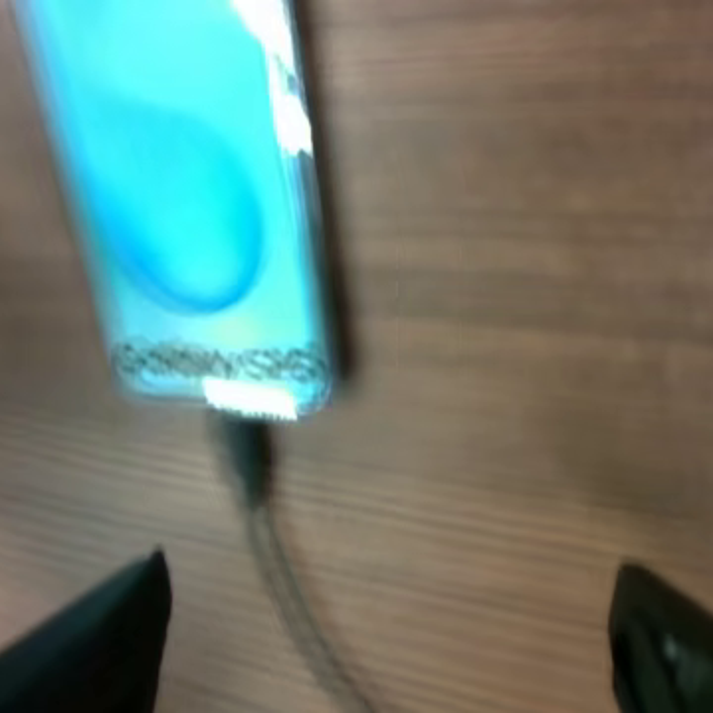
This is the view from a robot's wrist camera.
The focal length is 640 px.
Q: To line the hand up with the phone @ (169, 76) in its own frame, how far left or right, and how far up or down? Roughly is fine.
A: Left by 5 centimeters and up by 7 centimeters.
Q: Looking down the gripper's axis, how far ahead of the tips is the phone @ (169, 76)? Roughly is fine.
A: 8 centimeters.
